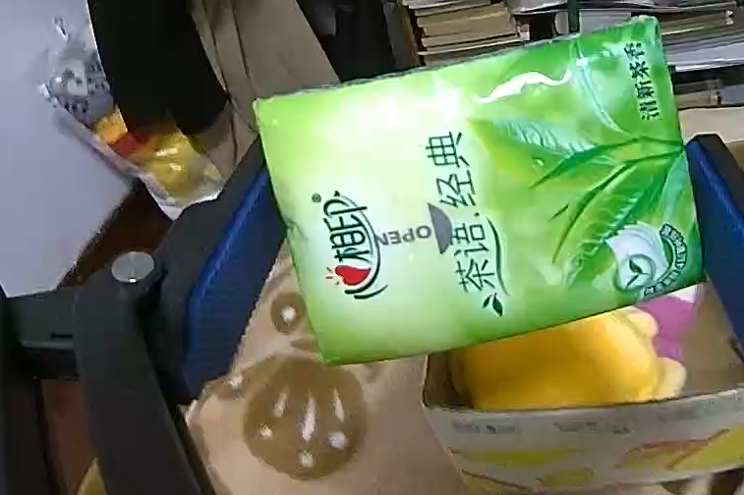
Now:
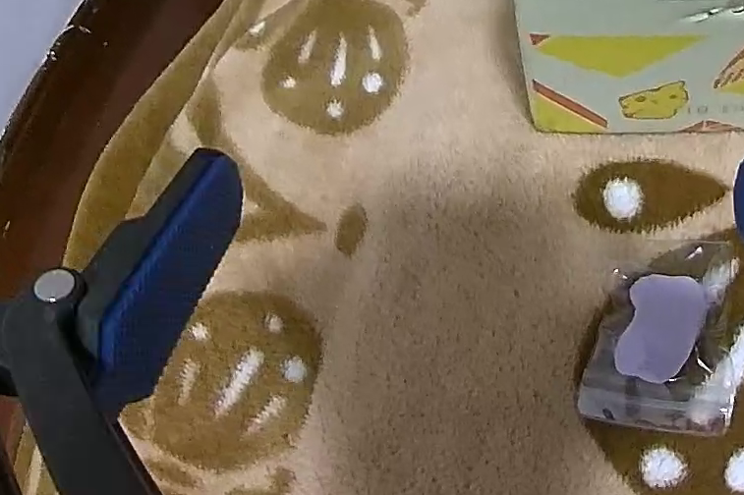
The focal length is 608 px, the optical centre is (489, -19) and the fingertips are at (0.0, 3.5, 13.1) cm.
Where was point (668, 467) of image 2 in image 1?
out of view
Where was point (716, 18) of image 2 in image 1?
[601, 438]
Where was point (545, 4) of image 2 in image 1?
[456, 437]
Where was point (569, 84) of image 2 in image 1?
[490, 472]
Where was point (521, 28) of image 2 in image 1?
[442, 443]
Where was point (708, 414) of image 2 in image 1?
out of view
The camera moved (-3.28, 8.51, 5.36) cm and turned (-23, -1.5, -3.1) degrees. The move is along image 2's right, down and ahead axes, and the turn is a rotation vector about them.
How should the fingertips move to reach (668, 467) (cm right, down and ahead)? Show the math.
In image 1: out of view, so can't triangulate
Estimated depth ≈ 15.8 cm
Right of the camera ≈ 6.4 cm
Down from the camera ≈ 17.4 cm
From the fingertips = (right, down, depth) - fingertips = (6.4, 17.4, 15.8) - (0.0, 3.5, 13.1) = (6.4, 13.9, 2.7) cm
If I closed now, would that point be between the fingertips? no
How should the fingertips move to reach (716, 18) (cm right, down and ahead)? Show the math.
In image 1: (601, 438)
Lens distortion: large, but it mostly cancels out here
With the camera's turn undone = (601, 438) rotated by (23, 1.5, 3.1) degrees = (582, 137)
Disparity in x = 582 - 716 = -134 px
Pixels from centre = 582 - 489 = 93 px
Depth = (focal length * move right - pixels from centre * move ahead) / disparity = (608 * (-3.28) - 93 * 5.36) / (-134) = (-1994.24 - 498.48) / (-134) = -2492.72 / (-134) = 18.6 cm
Right of the camera ≈ 7.3 cm
Down from the camera ≈ 1.2 cm
From the fingertips = (right, down, depth) - fingertips = (7.3, 1.2, 18.6) - (0.0, 3.5, 13.1) = (7.3, -2.3, 5.5) cm
If I closed now, would that point be between the fingertips? no
